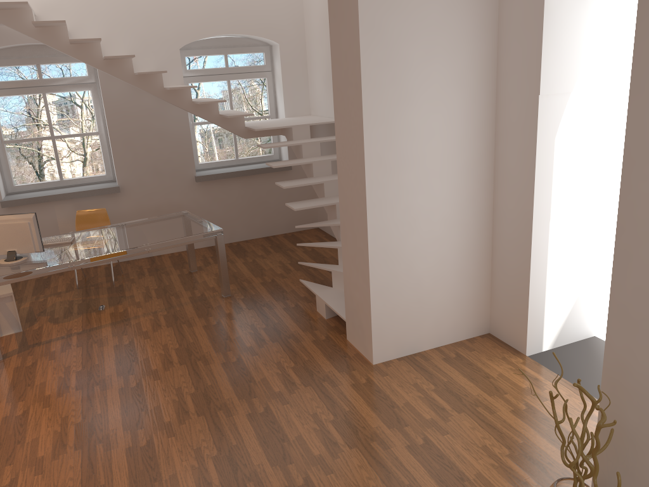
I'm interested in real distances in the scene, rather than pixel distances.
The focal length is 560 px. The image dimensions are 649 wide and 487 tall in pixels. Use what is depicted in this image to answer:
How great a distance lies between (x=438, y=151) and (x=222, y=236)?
101 inches

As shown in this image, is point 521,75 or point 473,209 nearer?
point 521,75

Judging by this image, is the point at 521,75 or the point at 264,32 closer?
the point at 521,75

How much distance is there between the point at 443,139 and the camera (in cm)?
416

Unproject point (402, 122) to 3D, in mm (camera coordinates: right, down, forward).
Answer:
(551, -862, 3992)

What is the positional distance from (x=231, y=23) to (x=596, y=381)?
5783mm

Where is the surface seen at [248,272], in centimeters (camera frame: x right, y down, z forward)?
(-91, 34, 668)

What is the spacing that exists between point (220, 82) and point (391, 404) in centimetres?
695

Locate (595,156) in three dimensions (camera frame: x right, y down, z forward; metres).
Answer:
(2.01, -0.65, 4.18)

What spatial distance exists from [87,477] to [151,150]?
4648mm

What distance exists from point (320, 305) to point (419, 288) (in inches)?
49.7

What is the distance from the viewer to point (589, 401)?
380cm

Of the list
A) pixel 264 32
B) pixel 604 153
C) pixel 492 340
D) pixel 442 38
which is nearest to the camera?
pixel 442 38

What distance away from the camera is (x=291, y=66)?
758cm

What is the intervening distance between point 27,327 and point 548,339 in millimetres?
4839

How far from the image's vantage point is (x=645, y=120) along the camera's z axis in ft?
6.24

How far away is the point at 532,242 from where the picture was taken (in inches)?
164

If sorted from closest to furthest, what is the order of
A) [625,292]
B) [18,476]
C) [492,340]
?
[625,292], [18,476], [492,340]

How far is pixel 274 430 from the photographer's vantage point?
12.2ft

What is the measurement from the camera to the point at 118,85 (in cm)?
683

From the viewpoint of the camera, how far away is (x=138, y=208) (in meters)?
7.29

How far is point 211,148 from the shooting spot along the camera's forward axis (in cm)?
953

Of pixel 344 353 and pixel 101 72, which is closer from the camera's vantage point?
pixel 344 353
